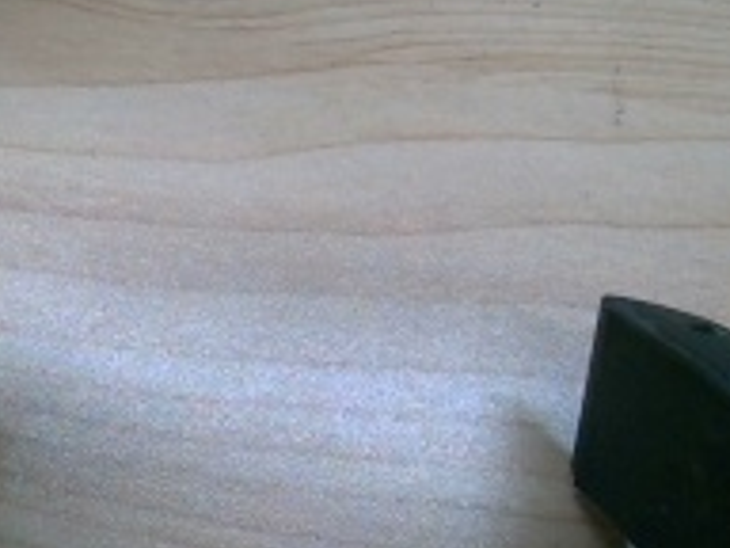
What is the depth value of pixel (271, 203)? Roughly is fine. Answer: 15 centimeters.
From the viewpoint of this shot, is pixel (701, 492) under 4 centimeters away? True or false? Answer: False.
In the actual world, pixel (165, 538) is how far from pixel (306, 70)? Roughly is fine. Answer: 9 centimeters.
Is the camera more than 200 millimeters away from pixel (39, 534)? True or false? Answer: False.
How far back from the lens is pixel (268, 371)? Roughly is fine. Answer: 13 centimeters.
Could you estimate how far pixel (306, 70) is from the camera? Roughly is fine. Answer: 17 centimeters.
